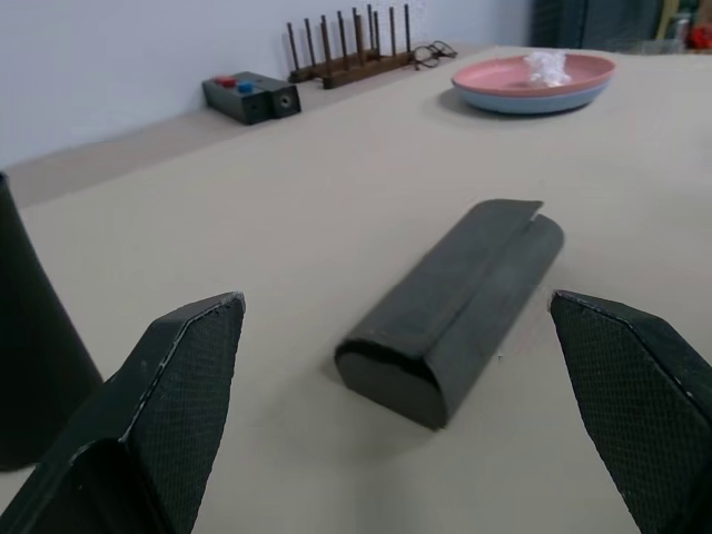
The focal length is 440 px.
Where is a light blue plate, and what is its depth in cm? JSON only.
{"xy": [560, 102], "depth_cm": 48.3}
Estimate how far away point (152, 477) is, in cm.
5.9
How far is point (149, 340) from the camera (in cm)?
7.0
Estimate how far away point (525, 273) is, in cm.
24.0
